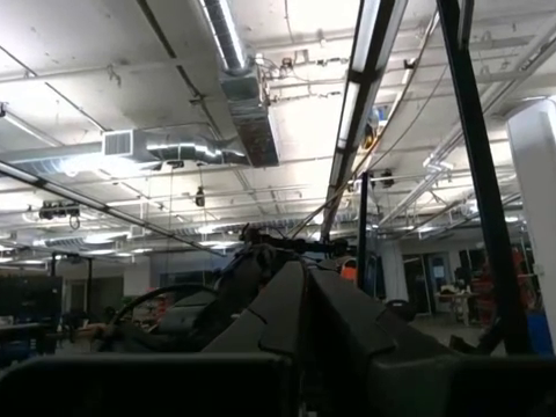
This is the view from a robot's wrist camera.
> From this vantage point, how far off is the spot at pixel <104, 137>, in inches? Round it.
124
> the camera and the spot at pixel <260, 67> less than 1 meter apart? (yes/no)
no
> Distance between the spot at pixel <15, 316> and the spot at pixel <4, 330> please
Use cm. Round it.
15
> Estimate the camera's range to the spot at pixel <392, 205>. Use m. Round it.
4.75
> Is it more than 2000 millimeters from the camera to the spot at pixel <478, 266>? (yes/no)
yes
